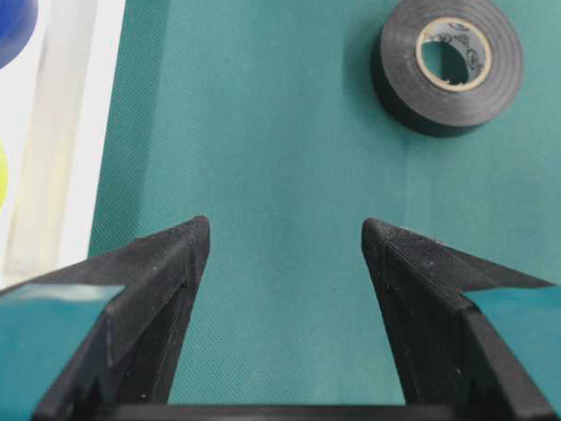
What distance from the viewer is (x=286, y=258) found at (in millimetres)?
258

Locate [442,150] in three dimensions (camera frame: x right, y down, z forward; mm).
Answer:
(78, -29, 279)

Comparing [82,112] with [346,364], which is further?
[346,364]

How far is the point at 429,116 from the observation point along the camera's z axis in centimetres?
26.2

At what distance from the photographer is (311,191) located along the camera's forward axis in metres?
0.266

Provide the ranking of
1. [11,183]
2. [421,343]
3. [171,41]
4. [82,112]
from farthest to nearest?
[171,41]
[11,183]
[82,112]
[421,343]

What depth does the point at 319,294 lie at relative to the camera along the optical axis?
25.8 centimetres

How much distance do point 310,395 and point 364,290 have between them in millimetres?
52

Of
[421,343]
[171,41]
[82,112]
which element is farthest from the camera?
[171,41]

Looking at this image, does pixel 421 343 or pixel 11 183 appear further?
pixel 11 183

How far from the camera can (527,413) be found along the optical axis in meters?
0.068

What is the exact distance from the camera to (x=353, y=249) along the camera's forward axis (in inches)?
10.40

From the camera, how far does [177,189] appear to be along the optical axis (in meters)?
0.256

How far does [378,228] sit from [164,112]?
0.145 m

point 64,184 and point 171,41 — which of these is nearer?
point 64,184

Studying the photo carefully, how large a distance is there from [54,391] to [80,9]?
221mm

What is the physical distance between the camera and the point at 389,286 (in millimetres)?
141

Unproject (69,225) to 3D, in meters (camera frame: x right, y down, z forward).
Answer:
(-0.075, 0.005, 0.205)

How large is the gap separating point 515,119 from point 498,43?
39 millimetres

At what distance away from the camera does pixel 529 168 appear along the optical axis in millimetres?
284

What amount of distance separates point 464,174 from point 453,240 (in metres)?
0.033

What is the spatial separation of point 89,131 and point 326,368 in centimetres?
13.9

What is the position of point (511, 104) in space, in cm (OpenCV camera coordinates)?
(11.5, -5.3, 28.9)
